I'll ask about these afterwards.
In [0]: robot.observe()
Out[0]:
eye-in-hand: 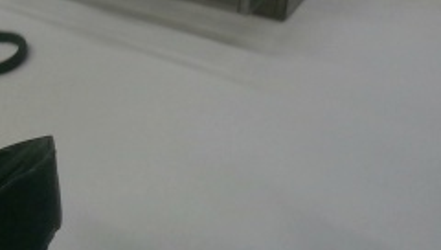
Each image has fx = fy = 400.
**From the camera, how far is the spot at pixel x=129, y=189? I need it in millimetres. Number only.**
191

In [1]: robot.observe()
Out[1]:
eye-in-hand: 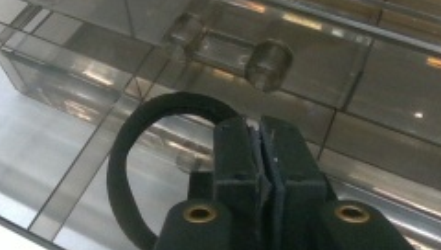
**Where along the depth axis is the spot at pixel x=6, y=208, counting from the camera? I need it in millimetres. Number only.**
174

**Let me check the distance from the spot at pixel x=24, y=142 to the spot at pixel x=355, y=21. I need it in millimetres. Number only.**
165

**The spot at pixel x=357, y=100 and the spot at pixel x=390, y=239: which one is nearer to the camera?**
spot at pixel x=390, y=239

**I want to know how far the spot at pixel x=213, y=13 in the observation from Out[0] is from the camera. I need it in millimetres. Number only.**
328

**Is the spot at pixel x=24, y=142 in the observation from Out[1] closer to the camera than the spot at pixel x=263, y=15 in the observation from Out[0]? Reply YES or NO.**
YES

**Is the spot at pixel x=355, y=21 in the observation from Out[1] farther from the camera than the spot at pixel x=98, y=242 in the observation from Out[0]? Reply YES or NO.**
NO

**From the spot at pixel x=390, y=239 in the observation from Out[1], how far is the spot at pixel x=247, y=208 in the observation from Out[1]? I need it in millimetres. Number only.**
26

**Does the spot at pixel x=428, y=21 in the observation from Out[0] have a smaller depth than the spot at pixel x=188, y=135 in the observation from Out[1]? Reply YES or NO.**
NO

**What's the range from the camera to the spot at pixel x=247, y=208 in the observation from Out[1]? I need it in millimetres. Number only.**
78

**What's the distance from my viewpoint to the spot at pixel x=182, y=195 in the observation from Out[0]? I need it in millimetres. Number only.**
189

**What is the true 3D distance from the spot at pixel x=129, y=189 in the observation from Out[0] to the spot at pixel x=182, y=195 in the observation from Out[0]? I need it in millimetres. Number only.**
26

